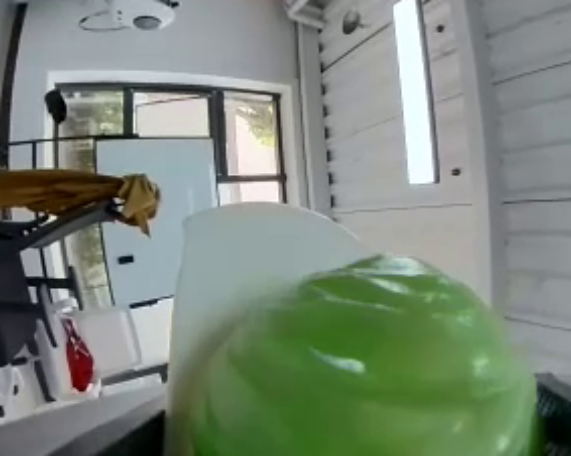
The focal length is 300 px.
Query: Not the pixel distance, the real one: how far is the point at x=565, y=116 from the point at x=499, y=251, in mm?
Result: Straight line: 821 millimeters.
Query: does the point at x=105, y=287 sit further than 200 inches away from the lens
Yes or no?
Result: no
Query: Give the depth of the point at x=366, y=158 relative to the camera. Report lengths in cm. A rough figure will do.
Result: It's roughly 250 centimeters from the lens.
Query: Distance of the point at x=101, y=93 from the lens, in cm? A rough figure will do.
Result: About 255 centimeters from the camera.
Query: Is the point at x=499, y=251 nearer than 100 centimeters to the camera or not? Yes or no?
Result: no
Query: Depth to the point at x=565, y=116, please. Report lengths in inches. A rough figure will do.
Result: 42 inches or so.
